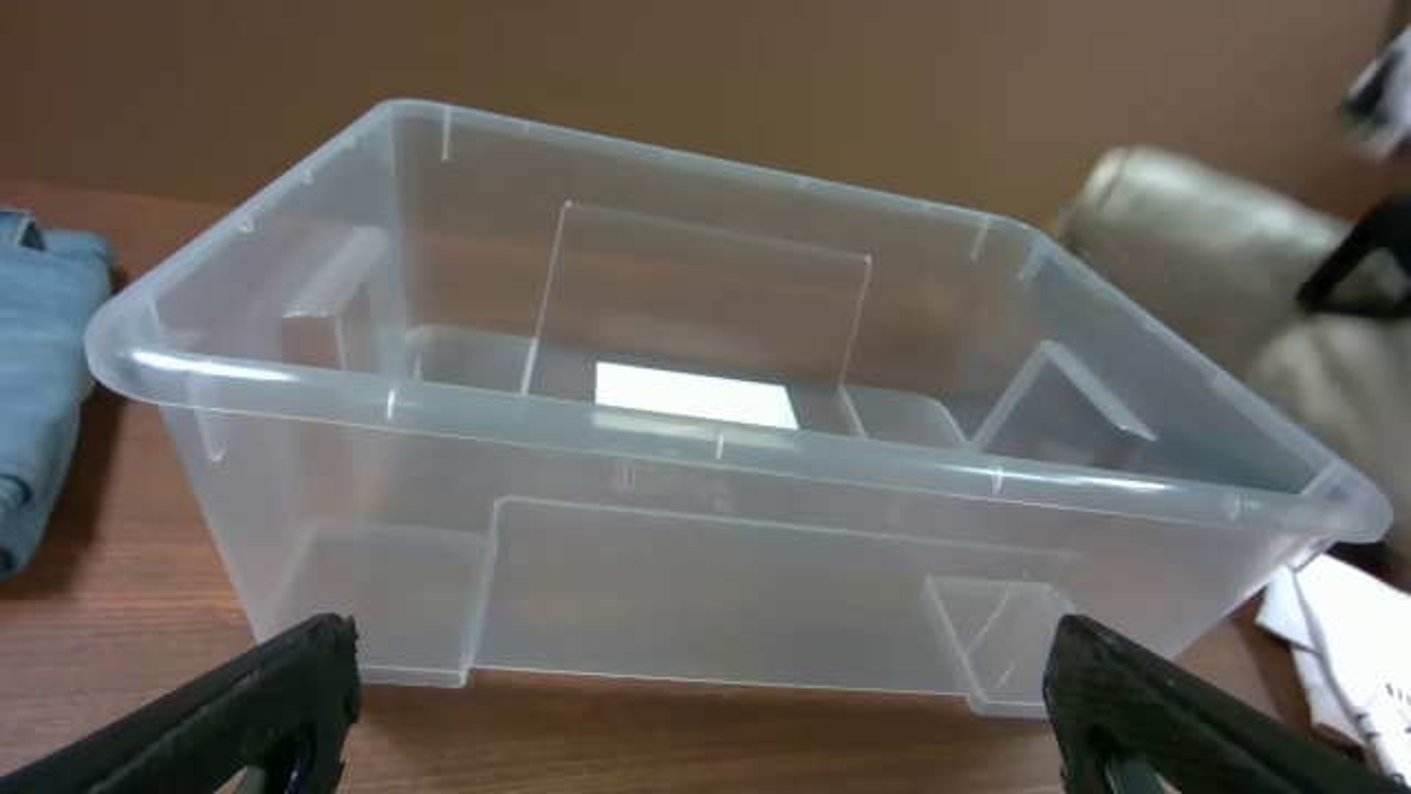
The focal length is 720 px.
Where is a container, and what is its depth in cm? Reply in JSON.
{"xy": [741, 503], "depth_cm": 20.5}
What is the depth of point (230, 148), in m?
0.500
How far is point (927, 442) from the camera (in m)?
0.446
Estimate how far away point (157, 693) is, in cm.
22.7
